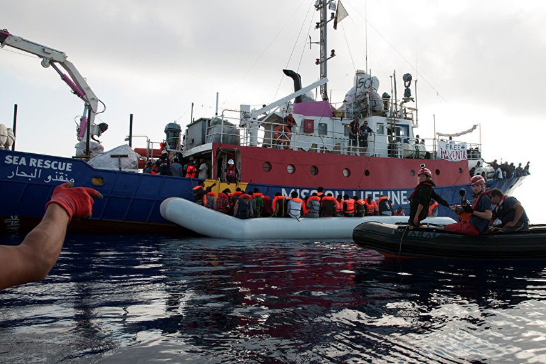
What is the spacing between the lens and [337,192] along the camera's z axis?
16.5 m

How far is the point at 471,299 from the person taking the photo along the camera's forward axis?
188 inches

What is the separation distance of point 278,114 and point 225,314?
50.1 feet

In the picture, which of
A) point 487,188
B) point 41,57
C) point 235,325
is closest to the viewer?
point 235,325

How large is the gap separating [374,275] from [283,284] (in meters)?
1.76

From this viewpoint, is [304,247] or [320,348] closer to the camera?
[320,348]

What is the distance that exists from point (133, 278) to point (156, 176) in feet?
27.4

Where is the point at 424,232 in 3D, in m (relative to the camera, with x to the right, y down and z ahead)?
(3.02, 1.00, 8.14)

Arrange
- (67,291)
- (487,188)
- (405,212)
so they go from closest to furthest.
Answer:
(67,291) < (405,212) < (487,188)

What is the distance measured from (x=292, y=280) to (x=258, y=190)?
29.5 ft

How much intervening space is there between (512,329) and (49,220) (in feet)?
12.4

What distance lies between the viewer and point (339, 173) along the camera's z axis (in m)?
17.0

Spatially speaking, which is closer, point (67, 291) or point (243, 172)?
point (67, 291)

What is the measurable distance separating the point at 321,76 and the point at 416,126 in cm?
557

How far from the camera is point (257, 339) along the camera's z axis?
10.4 feet

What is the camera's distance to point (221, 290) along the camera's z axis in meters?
4.90

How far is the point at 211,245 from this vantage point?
10.3 m

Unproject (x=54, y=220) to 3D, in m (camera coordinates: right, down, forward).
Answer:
(-0.95, 0.17, 1.76)

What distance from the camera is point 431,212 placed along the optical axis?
16914 millimetres

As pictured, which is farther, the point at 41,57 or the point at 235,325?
the point at 41,57

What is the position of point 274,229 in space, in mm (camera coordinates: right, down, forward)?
(50, 1508, 12849)

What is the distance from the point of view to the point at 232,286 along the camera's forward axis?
5.14 meters

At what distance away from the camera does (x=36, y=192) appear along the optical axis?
11857mm
